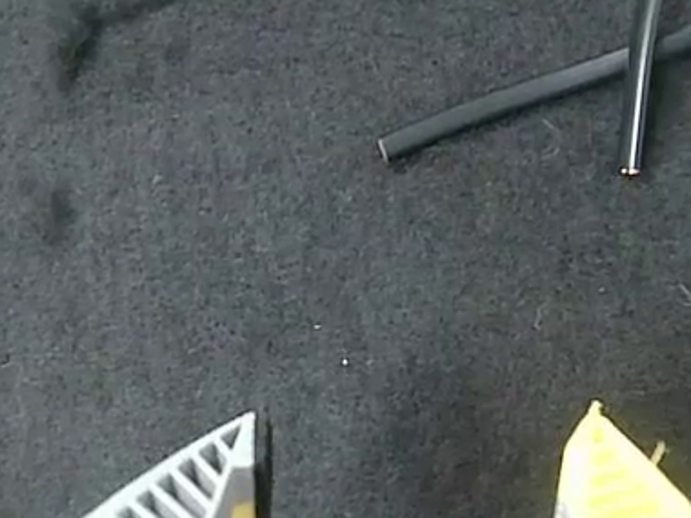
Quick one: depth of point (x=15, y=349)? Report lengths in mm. 180 mm.
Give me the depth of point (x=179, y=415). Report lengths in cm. 16.6 cm.
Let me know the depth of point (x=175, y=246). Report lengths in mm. 179 mm.
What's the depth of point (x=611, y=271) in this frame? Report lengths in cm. 15.6 cm.
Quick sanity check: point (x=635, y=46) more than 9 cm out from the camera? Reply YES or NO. YES.
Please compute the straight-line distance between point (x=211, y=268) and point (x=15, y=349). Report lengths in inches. 1.9 in.
